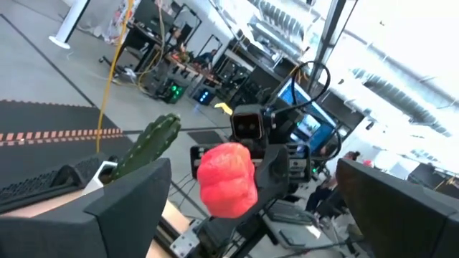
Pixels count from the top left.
- What distance is the green cactus @ 153,142 from the camera at in centimetres?
- About 49 centimeters.
- left or right to line up w/ the green cactus @ 153,142?
- Left.
